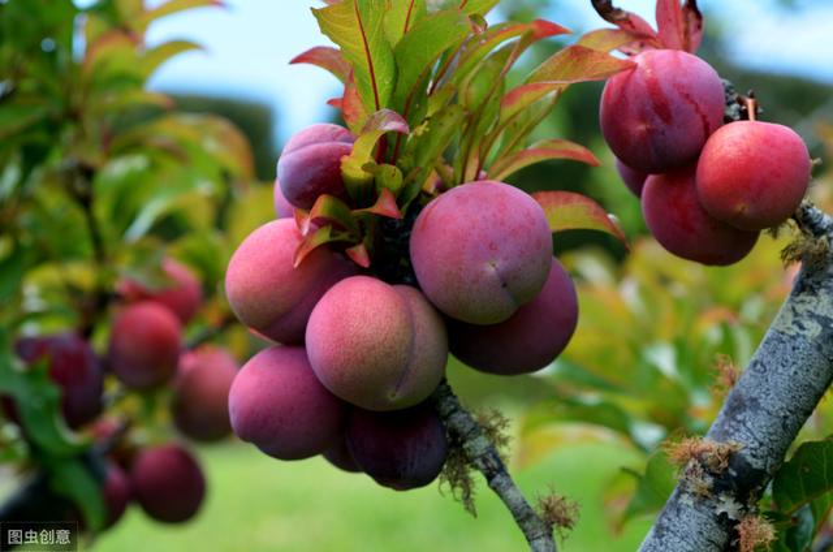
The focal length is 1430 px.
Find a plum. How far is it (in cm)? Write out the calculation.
Location: (376, 344)
Edges: (313, 310), (441, 378)
Size in pixels = sqrt((441 - 313)**2 + (378 - 310)**2) = 145 px
Real size ~ 5.2 cm
Depth = focal length * real size / size in pixels = 1430 * 5.2 / 145 = 51.3 cm
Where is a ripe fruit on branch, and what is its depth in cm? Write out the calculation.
Location: (482, 251)
Edges: (435, 305), (529, 195)
Size in pixels = sqrt((529 - 435)**2 + (305 - 195)**2) = 145 px
Real size ~ 5.1 cm
Depth = focal length * real size / size in pixels = 1430 * 5.1 / 145 = 50.3 cm
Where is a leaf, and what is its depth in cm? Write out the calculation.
Location: (578, 65)
Edges: (532, 70), (631, 61)
Size in pixels = sqrt((631 - 532)**2 + (70 - 61)**2) = 99 px
Real size ~ 3.7 cm
Depth = focal length * real size / size in pixels = 1430 * 3.7 / 99 = 53.4 cm
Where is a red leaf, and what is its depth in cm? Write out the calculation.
Location: (542, 156)
Edges: (490, 167), (588, 150)
Size in pixels = sqrt((588 - 490)**2 + (167 - 150)**2) = 99 px
Real size ~ 4.0 cm
Depth = focal length * real size / size in pixels = 1430 * 4.0 / 99 = 57.8 cm
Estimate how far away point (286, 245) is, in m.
0.534
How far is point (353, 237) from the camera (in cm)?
54.3
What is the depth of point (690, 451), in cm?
52.6
